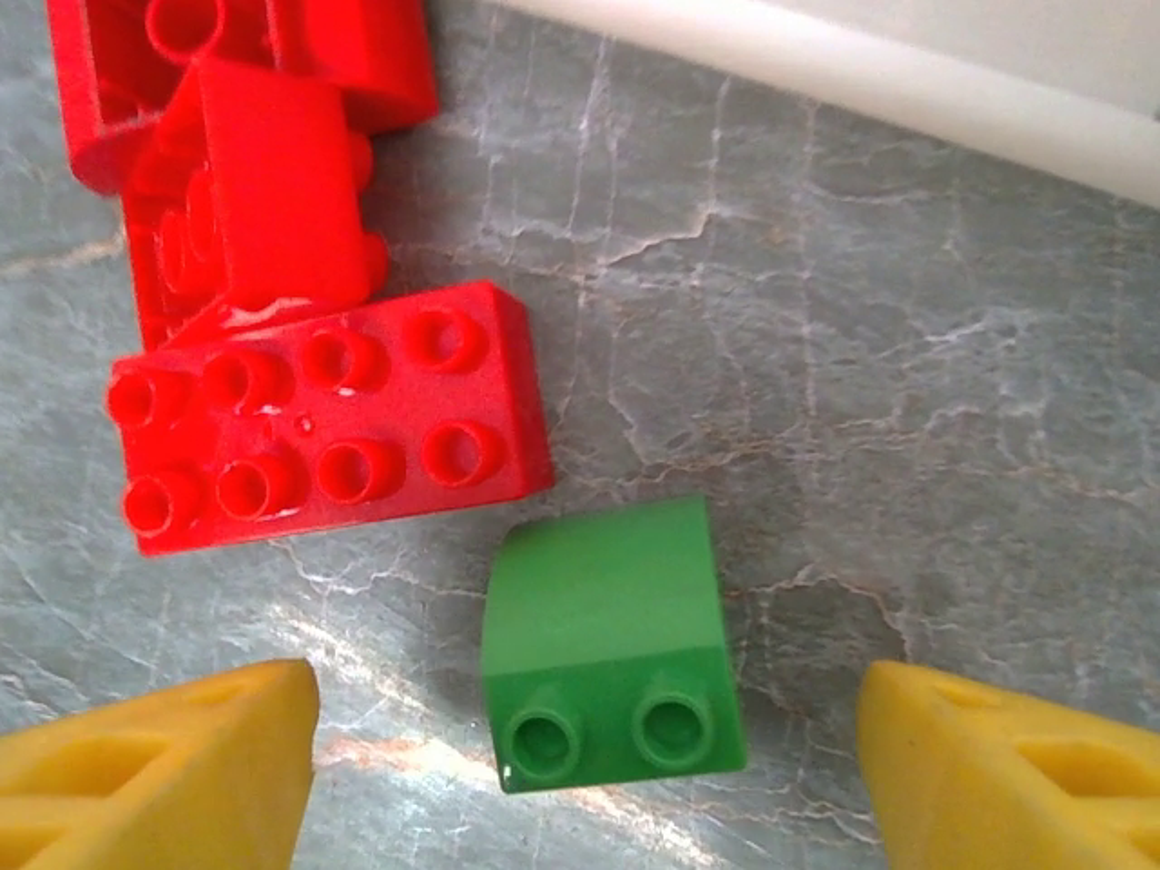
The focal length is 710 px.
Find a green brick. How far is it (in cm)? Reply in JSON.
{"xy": [608, 644], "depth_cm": 8.8}
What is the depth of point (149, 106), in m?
0.109
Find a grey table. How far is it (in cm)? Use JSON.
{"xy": [870, 435], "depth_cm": 11.0}
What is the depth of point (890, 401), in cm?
10.9
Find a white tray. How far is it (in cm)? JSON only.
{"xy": [907, 93], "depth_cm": 8.2}
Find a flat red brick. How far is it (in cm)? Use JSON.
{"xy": [328, 435], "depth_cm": 10.3}
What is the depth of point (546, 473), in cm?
11.3
